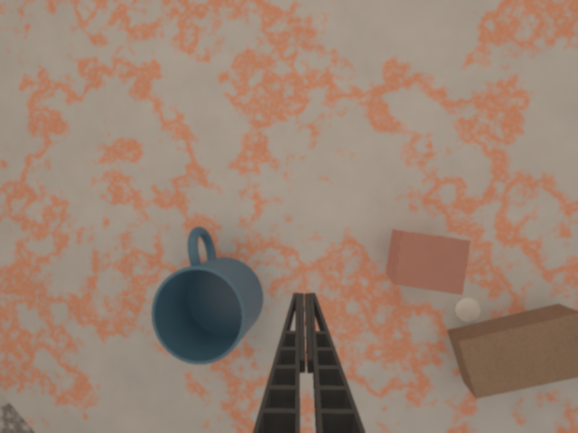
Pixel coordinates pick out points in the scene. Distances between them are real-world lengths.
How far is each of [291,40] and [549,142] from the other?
28.5 cm

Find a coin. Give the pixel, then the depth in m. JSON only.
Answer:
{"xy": [467, 309], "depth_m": 0.362}

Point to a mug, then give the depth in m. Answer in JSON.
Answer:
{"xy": [206, 305], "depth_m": 0.399}

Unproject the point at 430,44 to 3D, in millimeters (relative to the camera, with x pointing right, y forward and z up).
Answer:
(146, 370, 178)

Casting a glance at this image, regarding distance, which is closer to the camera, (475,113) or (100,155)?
(475,113)

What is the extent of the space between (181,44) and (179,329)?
1.036ft

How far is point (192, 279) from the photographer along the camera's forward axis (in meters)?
0.401

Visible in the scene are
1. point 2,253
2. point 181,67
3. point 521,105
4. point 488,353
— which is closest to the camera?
point 488,353

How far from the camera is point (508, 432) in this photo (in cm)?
35.8

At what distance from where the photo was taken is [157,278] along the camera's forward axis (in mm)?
412

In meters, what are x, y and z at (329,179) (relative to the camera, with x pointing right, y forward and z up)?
(0.043, 0.384, 0.040)

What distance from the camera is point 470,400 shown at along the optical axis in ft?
1.190

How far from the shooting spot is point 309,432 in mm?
386

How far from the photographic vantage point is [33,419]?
43.4cm

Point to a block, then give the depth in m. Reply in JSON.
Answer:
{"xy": [427, 261], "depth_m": 0.312}

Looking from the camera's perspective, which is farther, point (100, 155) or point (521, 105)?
point (100, 155)

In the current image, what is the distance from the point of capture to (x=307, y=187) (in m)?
0.387

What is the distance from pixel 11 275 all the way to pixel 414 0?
1.845 ft

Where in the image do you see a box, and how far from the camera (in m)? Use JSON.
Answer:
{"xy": [517, 350], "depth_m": 0.323}

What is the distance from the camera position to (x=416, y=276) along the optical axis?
313 millimetres

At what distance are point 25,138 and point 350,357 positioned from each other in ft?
1.519
